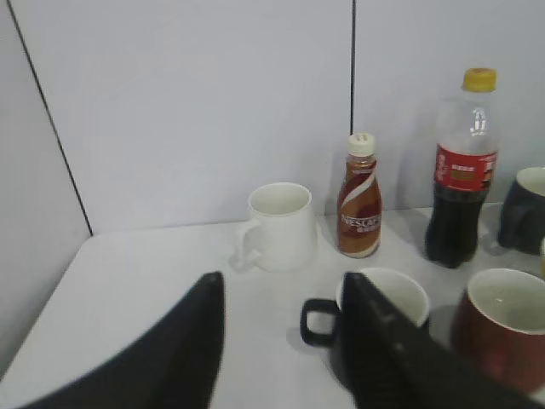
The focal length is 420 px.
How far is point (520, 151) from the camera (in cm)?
61.1
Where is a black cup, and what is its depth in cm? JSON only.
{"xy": [523, 212], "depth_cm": 50.9}
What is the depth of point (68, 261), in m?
0.59
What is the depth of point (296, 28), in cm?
50.9
